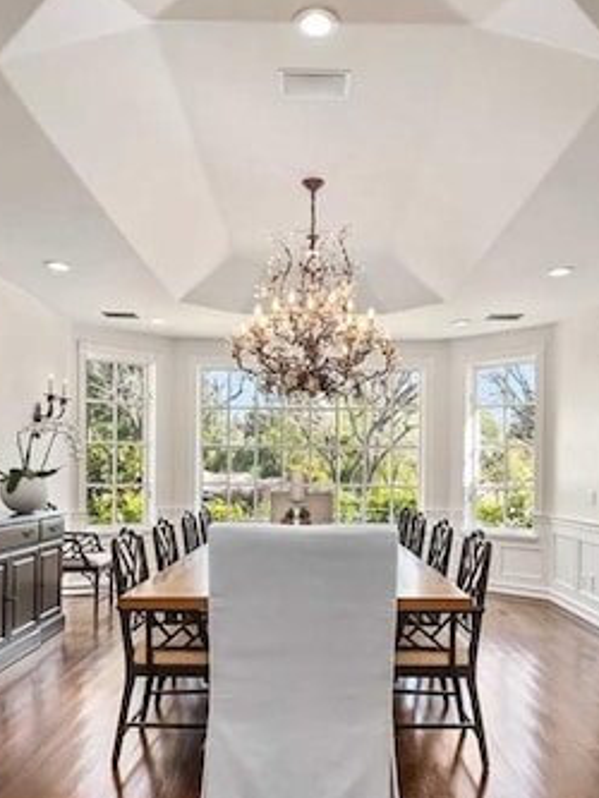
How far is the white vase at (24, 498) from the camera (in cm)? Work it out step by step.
Edge pixels: (0, 495), (48, 495)
Real size ~ 33.0 cm
Size in pixels = 48 - 0 = 48 px
Focal length ~ 730 px
Depth = focal length * real size / size in pixels = 730 * 33.0 / 48 = 501.9 cm
